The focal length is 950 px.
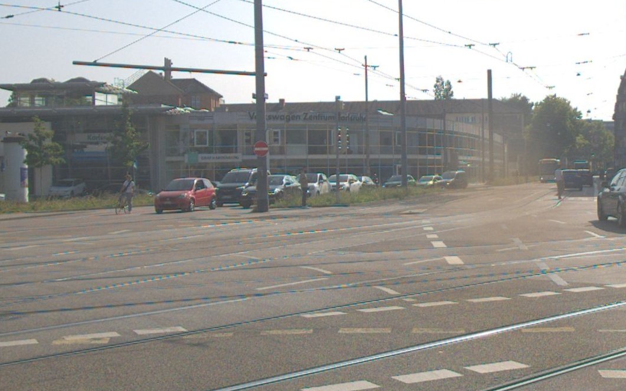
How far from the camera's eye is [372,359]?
7668mm

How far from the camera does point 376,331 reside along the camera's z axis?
896 centimetres

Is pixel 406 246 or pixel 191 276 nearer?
pixel 191 276

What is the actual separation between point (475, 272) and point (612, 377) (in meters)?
7.18

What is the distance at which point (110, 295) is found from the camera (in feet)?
41.2

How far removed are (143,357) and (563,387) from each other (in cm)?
354

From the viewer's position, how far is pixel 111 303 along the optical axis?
11.7 meters

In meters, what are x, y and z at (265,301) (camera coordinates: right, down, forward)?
(-0.56, 1.19, 11.43)

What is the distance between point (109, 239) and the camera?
24.9 metres

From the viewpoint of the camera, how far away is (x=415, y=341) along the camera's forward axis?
8302 mm

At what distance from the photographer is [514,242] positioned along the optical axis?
1964 cm

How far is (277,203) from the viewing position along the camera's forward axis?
4263cm

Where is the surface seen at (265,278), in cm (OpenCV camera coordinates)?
(-68, 115, 1408)

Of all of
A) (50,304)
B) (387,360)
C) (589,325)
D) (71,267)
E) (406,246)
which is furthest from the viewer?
(406,246)

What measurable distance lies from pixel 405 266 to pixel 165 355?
7480 millimetres

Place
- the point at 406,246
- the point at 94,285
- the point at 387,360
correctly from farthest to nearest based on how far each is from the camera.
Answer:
the point at 406,246 → the point at 94,285 → the point at 387,360

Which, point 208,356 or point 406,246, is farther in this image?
point 406,246

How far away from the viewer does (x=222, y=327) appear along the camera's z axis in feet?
31.8

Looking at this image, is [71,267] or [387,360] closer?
[387,360]

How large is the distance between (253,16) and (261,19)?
317 mm

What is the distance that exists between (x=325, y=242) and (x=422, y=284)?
8.93m

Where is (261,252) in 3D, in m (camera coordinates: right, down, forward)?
(-1.01, 1.07, 19.15)

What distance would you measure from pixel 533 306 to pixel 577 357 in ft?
10.1
